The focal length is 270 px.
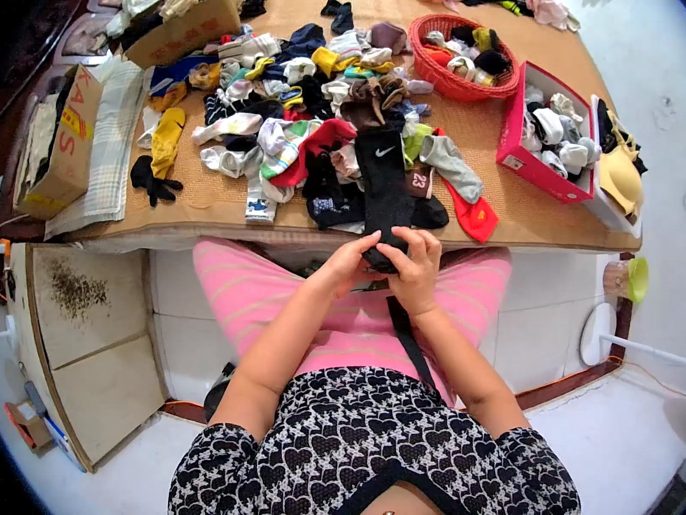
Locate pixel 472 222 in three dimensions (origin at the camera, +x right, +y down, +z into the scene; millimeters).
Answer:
(260, -71, 486)

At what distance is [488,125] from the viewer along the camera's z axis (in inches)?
20.21

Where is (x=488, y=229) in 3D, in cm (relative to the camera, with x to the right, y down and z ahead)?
(29.8, -5.8, 48.4)

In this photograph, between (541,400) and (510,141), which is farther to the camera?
(541,400)

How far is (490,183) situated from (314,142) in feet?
1.26

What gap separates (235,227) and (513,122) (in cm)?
67.9

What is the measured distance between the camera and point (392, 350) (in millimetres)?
385

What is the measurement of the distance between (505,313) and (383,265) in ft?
2.73

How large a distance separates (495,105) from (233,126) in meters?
0.61

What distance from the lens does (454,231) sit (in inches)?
19.72

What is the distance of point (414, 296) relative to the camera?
387 millimetres

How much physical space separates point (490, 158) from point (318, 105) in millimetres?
403

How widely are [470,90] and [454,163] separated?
0.17 m

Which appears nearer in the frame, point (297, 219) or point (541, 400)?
point (297, 219)

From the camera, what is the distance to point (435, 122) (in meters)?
0.51

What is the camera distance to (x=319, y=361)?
14.68 inches

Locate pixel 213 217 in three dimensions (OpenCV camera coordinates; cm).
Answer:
(-28.2, -8.6, 52.0)

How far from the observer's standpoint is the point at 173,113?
0.50 metres

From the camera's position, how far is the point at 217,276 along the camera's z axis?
51.9cm

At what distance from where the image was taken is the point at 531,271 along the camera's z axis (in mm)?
877
